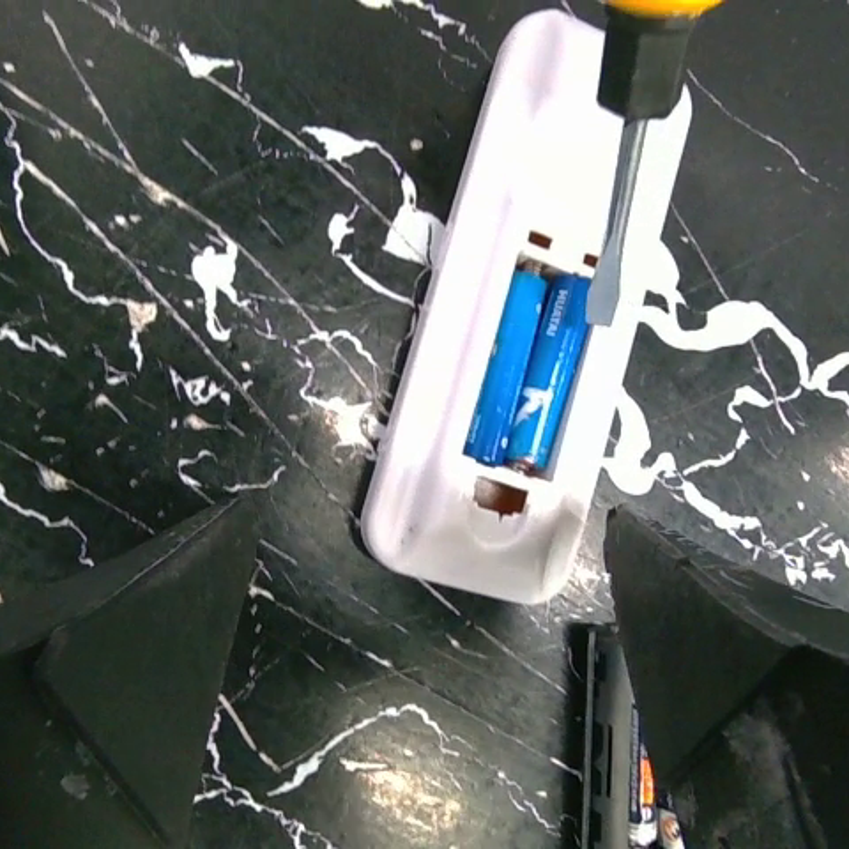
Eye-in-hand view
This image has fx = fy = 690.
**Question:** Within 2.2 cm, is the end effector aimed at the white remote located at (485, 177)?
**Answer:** no

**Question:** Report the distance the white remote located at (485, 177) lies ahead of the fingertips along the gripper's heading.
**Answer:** 6 cm

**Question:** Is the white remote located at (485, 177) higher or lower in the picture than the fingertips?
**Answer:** higher

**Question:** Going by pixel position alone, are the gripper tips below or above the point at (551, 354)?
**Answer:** below

